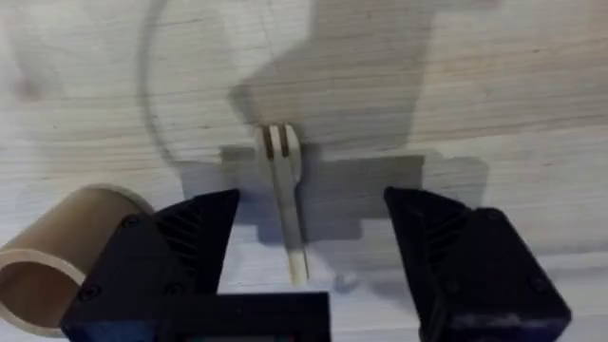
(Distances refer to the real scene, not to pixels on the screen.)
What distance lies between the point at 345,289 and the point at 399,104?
13.2 cm

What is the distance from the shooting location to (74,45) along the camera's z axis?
0.172 metres

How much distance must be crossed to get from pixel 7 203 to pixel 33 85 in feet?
0.275

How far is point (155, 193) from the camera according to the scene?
20.8 cm

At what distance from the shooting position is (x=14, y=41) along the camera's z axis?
172mm

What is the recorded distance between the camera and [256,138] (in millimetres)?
190

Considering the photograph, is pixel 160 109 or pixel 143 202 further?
pixel 143 202

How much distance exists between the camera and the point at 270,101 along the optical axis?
0.600 ft

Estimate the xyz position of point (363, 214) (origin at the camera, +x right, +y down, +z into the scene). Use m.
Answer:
(0.034, 0.030, 0.212)

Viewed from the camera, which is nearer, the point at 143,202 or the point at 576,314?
the point at 143,202

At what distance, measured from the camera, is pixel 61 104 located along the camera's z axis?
18.5 centimetres

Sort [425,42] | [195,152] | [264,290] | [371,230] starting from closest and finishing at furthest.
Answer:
[425,42]
[195,152]
[371,230]
[264,290]

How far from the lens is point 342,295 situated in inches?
9.52

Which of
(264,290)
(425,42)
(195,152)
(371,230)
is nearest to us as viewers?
(425,42)

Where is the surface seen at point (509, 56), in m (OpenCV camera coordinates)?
(0.100, -0.054, 0.172)

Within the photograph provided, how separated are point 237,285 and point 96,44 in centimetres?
16.7

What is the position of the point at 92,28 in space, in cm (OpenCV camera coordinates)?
(-10.5, -6.7, 16.8)

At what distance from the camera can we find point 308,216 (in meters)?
0.214

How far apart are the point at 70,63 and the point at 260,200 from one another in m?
0.122

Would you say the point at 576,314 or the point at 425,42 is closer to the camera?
the point at 425,42

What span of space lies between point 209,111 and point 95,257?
0.300ft

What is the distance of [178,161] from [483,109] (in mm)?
170

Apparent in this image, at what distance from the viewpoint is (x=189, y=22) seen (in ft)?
0.547
